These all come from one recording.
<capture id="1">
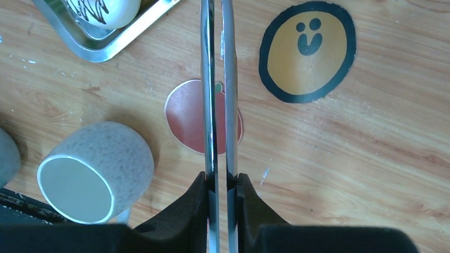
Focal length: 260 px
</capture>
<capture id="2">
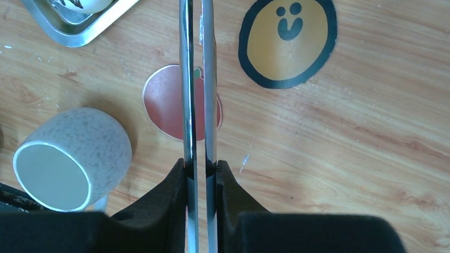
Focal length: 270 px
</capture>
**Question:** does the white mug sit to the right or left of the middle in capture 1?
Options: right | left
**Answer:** left

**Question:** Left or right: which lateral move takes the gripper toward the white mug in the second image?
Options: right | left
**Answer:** left

